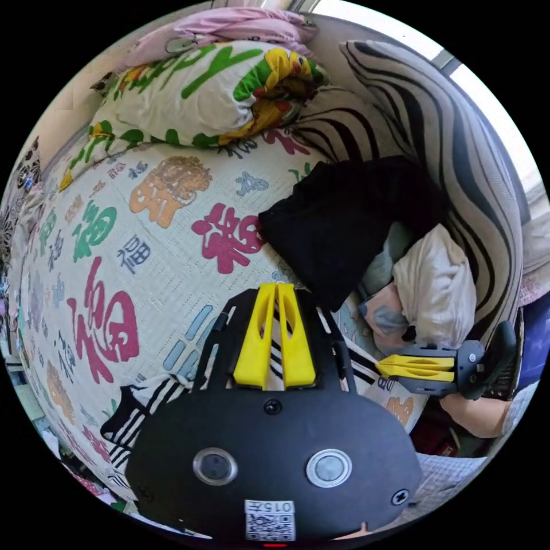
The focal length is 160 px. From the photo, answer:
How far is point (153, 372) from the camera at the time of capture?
7.42 inches

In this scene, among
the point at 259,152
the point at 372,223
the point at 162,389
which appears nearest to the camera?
the point at 162,389

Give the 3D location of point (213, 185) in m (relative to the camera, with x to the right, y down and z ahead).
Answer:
(-0.137, -0.199, 0.284)

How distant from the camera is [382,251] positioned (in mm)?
245

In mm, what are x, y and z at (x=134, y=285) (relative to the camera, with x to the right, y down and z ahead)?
(-250, 6, 211)

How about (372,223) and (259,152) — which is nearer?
(372,223)

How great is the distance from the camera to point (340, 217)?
10.34 inches

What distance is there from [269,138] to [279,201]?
0.878 feet

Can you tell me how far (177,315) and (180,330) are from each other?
24mm

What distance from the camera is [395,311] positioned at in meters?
0.247

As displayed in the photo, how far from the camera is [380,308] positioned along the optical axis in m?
0.259

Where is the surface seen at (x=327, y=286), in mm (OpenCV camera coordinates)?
(80, 9, 255)

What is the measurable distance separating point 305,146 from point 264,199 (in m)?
0.260

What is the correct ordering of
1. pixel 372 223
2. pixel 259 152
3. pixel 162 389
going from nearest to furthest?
pixel 162 389 < pixel 372 223 < pixel 259 152

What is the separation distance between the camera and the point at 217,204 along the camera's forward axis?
0.278 metres

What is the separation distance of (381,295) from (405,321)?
6.9cm

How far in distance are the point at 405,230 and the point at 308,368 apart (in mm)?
322

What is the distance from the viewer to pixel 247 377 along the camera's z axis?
0.199 feet

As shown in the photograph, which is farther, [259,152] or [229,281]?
[259,152]

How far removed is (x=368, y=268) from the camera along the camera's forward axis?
0.848 ft

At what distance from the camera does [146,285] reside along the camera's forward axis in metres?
0.218

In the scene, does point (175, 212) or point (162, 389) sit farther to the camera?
point (175, 212)

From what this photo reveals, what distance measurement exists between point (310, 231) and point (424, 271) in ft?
0.664
